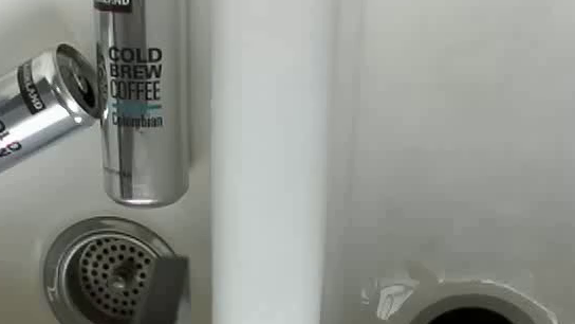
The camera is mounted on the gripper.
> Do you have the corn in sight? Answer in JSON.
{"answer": false}
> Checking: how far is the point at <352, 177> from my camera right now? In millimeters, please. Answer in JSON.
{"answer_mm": 582}
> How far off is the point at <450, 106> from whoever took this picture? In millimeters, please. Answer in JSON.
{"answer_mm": 568}
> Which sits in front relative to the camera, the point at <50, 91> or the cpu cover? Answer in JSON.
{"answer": null}
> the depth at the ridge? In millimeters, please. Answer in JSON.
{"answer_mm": 331}
